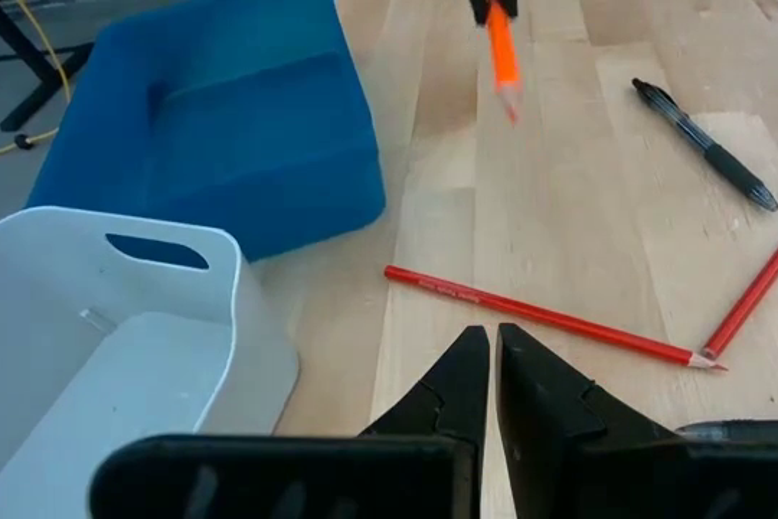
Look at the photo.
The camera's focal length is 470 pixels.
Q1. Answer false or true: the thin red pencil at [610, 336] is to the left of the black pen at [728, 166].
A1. true

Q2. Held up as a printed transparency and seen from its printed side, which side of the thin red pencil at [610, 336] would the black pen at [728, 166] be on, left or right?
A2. right

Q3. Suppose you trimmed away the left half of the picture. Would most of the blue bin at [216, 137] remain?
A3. no

